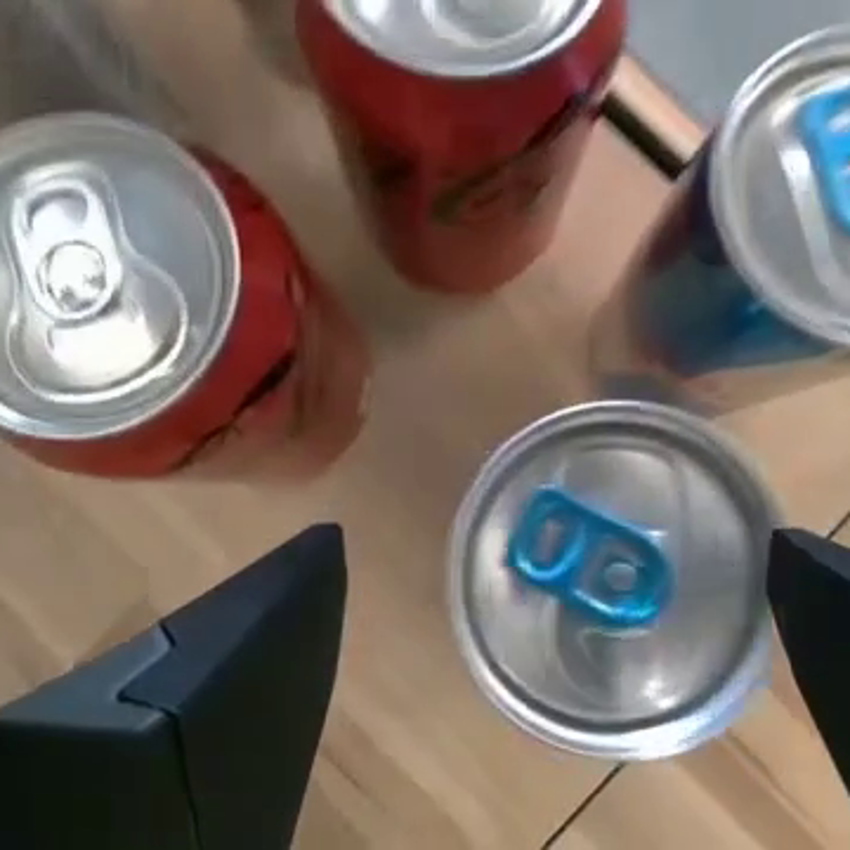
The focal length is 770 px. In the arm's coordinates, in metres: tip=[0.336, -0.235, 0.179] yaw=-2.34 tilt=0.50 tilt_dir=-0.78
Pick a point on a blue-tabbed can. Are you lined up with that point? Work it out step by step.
Blue-tabbed can: pixel (612, 574)
Where the gripper would land: (570, 556)
Error right in the image: about 0.006 m
Error up in the image: about -0.002 m
Image right, in the arm's axes = (cos(yaw), sin(yaw)) = (cos(-2.34), sin(-2.34)) = (-0.696, -0.718)
Image up, in the arm's axes = (-sin(yaw), cos(yaw)) = (0.718, -0.696)
Move = error right * image right + error up * image up = 0.006 * (-0.696, -0.718) + (-0.002) * (0.718, -0.696) = (-0.006, -0.003) m
Target = tip + move = (0.336, -0.235) + (-0.006, -0.003) = (0.330, -0.238) m
Distance to move = sqrt((-0.006)^2 + (-0.003)^2) = 0.007 m
Lined up (within 0.02 m)? 0.007 < 0.02, so yes
